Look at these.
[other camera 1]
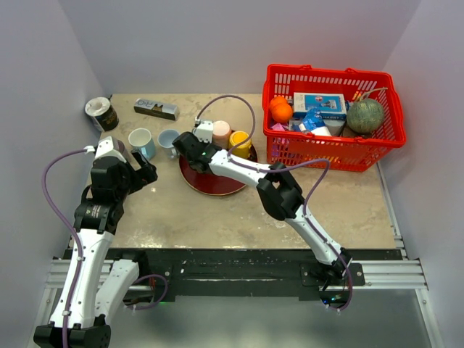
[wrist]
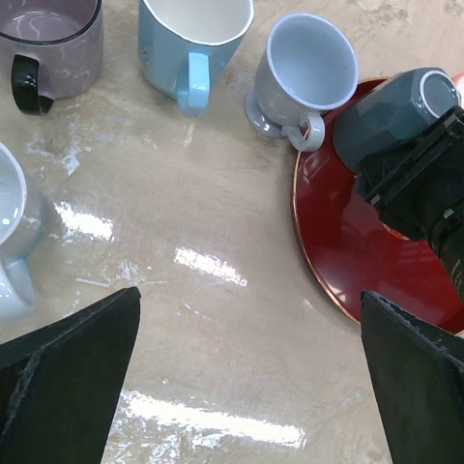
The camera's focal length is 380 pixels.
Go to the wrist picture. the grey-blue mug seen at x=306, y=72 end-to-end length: 4.5 inches.
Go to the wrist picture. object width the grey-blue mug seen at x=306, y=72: 3.1 inches.
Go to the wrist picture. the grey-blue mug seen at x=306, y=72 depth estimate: 13.8 inches.
